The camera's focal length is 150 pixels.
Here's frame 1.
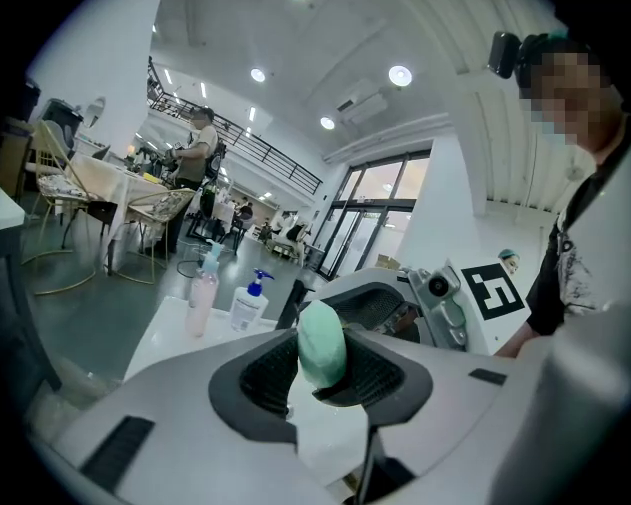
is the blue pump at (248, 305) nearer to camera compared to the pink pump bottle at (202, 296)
no
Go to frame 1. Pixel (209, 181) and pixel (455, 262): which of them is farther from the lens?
pixel (455, 262)
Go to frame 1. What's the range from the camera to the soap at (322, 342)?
roughly 8 cm
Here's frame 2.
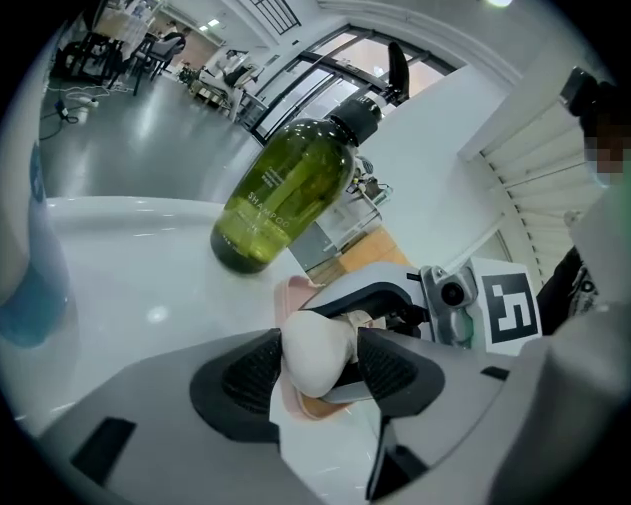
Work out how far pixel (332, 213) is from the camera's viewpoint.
roughly 212 cm
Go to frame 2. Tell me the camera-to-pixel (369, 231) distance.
roughly 205 cm
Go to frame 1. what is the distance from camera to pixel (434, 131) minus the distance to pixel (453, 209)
roughly 51 cm
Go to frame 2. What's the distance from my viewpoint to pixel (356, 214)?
roughly 191 cm
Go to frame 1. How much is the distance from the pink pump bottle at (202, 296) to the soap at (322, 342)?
roughly 26 cm
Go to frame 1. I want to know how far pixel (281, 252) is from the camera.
roughly 459 cm
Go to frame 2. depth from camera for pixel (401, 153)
roughly 178 cm
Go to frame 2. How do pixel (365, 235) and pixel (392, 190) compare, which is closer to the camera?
pixel (392, 190)
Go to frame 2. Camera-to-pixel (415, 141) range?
roughly 166 cm
